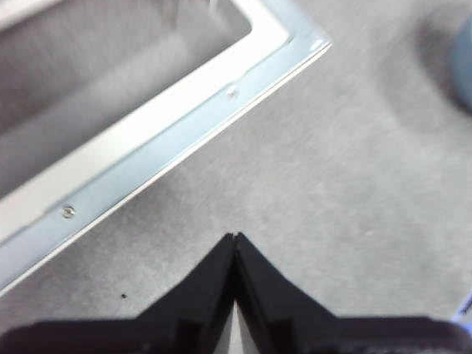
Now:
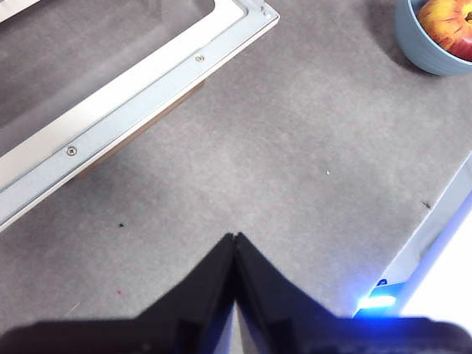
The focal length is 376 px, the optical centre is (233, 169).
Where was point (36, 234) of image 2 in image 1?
[17, 305]
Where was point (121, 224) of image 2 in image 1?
[124, 295]
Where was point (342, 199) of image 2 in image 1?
[384, 267]
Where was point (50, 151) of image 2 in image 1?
[40, 213]
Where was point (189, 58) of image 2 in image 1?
[219, 93]
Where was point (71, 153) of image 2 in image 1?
[67, 214]
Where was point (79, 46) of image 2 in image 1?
[82, 64]
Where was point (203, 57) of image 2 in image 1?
[236, 93]
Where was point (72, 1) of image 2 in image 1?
[77, 5]
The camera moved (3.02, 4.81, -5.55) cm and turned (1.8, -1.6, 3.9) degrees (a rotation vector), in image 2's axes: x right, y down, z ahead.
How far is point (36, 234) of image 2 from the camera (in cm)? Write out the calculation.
Match in image 1: (17, 305)
Lens distortion: small
Without the rotation = (17, 305) rotated by (-1.8, 1.6, -3.9) degrees = (38, 330)
Shift in y = 330 - 234 = 96 px
Pixels from centre = 330 - 169 = 161 px
Depth = (focal length · move down - pixels from centre · move ahead) / shift = (376 · 4.81 - 161 · (-5.55)) / 96 = (1808.56 - (-893.55)) / 96 = 2702.11 / 96 = 28.1 cm
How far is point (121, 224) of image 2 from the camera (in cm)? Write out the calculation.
Match in image 1: (124, 295)
Lens distortion: small
Without the rotation = (124, 295) rotated by (-1.8, 1.6, -3.9) degrees = (143, 314)
Shift in y = 314 - 224 = 90 px
Pixels from centre = 314 - 169 = 145 px
Depth = (focal length · move down - pixels from centre · move ahead) / shift = (376 · 4.81 - 145 · (-5.55)) / 90 = (1808.56 - (-804.75)) / 90 = 2613.31 / 90 = 29.0 cm
